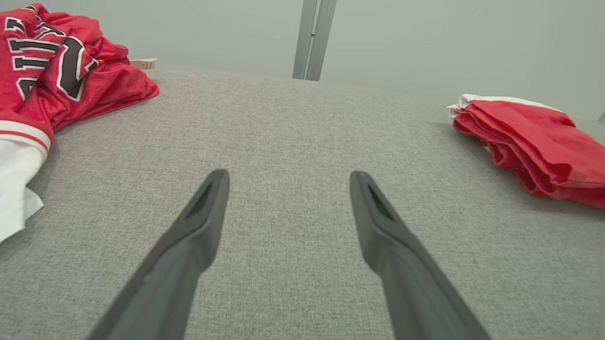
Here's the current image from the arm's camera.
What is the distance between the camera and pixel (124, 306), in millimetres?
roughly 57mm

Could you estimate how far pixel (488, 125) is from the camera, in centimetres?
roughly 32cm

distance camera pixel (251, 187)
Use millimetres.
roughly 244mm

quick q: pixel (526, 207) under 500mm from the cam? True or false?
true

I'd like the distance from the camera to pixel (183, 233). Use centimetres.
roughly 7cm

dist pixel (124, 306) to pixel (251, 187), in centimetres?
roughly 19cm

